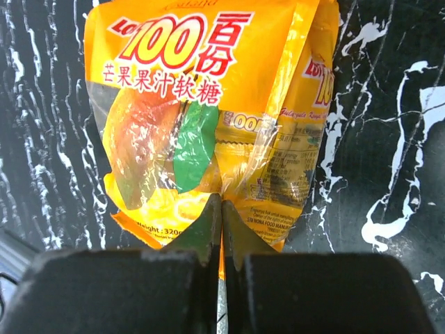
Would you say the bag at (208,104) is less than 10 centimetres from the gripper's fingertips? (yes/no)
yes
